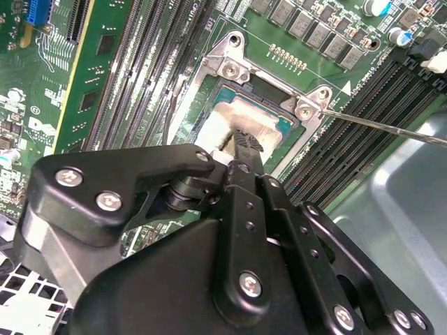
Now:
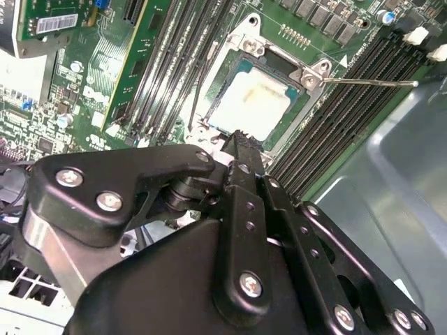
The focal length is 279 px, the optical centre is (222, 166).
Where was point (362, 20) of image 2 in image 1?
[371, 40]
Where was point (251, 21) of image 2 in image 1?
[232, 40]
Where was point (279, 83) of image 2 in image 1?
[268, 114]
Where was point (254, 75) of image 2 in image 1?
[238, 106]
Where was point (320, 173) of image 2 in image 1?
hidden
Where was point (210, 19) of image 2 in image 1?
[181, 37]
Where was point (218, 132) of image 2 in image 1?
hidden
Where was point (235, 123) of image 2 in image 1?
hidden
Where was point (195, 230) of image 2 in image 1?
on the gripper
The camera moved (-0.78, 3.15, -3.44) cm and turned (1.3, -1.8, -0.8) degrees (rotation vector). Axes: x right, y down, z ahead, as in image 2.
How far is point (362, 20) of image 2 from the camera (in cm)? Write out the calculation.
Match in image 1: (371, 40)
Lens distortion: small
Corrected for the turn = (371, 40) rotated by (-1.3, 1.8, 0.8) degrees = (383, 48)
Disparity in y = 48 - 20 = 28 px
Pixels from centre = 48 - 166 = -118 px
Depth = (focal length * move down - pixels from centre * move ahead) / disparity = (279 * 3.15 - (-118) * (-3.44)) / 28 = (878.85 - 405.92) / 28 = 472.93 / 28 = 16.9 cm
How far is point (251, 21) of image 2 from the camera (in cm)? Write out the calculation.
Match in image 1: (232, 40)
Lens distortion: small
Corrected for the turn = (232, 40) rotated by (-1.3, 1.8, 0.8) degrees = (242, 48)
Disparity in y = 48 - 21 = 27 px
Pixels from centre = 48 - 166 = -118 px
Depth = (focal length * move down - pixels from centre * move ahead) / disparity = (279 * 3.15 - (-118) * (-3.44)) / 27 = (878.85 - 405.92) / 27 = 472.93 / 27 = 17.5 cm
